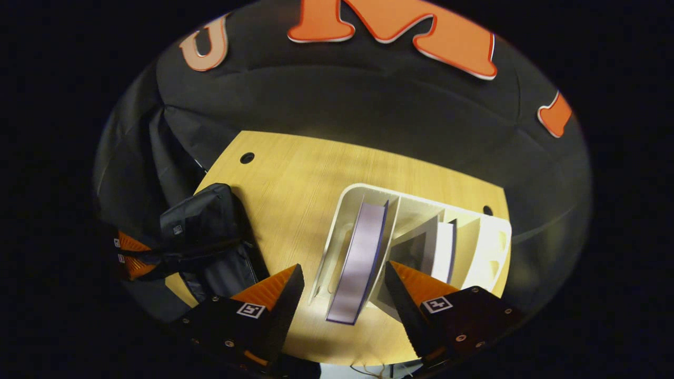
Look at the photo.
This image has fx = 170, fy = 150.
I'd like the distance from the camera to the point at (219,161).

roughly 49.0 cm

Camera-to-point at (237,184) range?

roughly 44.1 cm

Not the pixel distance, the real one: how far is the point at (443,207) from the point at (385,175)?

roughly 24.2 cm

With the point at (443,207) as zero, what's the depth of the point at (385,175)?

roughly 22.4 cm

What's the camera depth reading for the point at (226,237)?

roughly 28.4 cm

